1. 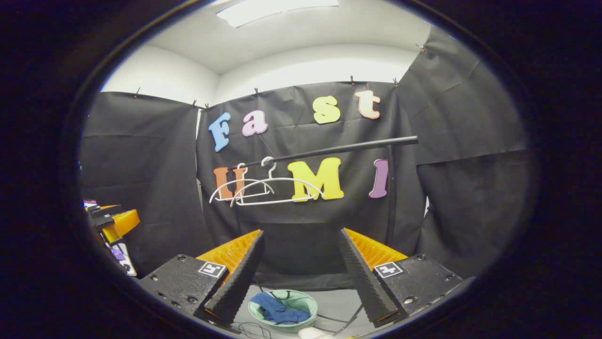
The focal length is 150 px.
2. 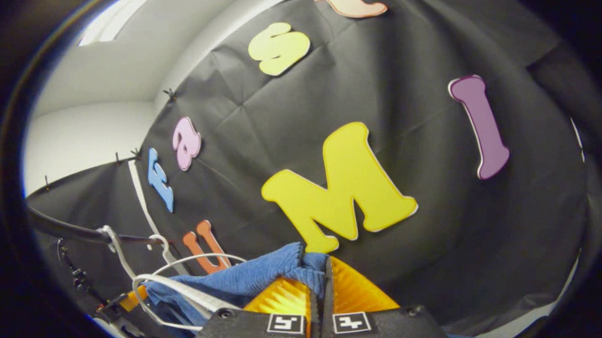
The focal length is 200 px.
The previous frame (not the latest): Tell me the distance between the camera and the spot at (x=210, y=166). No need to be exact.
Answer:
approx. 113 cm
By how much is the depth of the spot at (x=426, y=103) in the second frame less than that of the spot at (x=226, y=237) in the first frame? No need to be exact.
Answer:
66 cm
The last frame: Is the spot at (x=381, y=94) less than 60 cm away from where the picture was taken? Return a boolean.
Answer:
true
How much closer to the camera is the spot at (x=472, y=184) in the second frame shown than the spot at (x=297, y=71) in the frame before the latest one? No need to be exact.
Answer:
95 cm
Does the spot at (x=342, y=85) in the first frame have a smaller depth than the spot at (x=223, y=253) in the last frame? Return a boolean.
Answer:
false
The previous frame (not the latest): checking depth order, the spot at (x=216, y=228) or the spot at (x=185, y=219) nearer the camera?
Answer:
the spot at (x=185, y=219)
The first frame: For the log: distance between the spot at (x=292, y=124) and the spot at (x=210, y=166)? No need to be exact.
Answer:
approx. 80 cm
